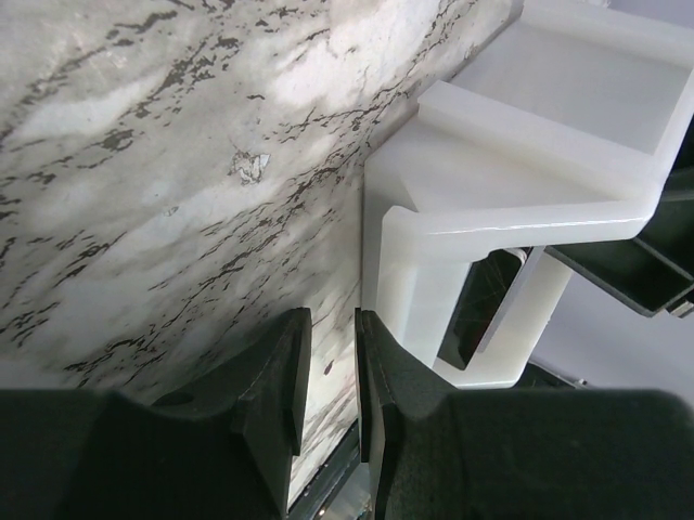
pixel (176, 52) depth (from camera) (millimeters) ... 67
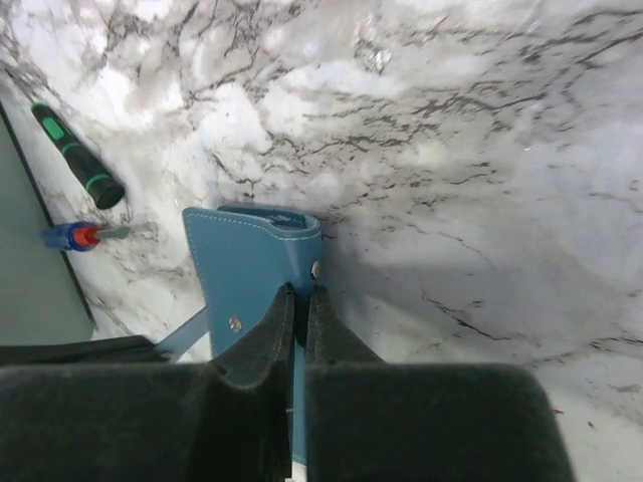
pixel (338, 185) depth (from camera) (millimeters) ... 141
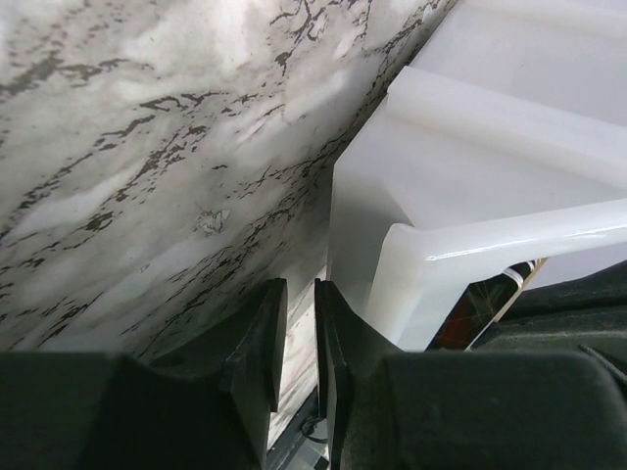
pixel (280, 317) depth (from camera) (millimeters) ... 140
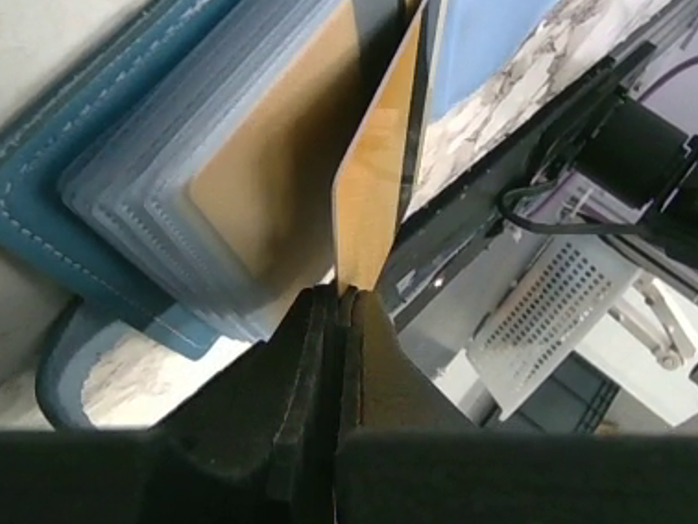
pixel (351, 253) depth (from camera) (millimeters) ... 140
